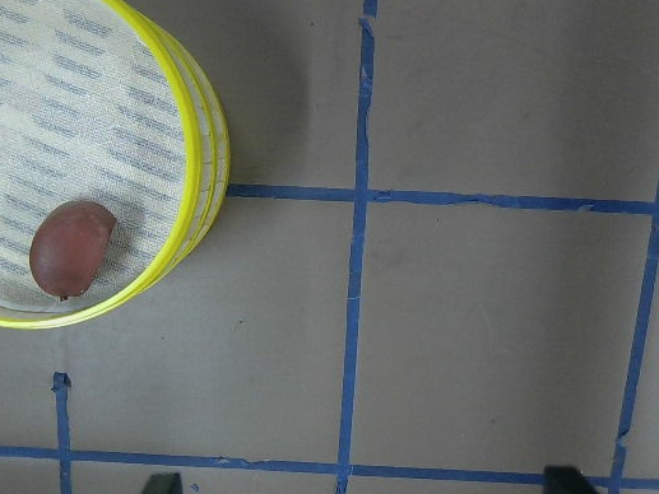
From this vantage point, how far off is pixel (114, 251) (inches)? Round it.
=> Looks like 16 in.
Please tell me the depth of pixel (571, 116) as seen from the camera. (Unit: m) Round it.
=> The depth is 0.46 m.
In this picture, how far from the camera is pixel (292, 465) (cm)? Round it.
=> About 51 cm from the camera.
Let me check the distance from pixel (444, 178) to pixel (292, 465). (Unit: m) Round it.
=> About 0.27 m apart.
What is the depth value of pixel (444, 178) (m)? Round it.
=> Estimated at 0.47 m.
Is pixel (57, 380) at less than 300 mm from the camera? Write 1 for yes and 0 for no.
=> 0
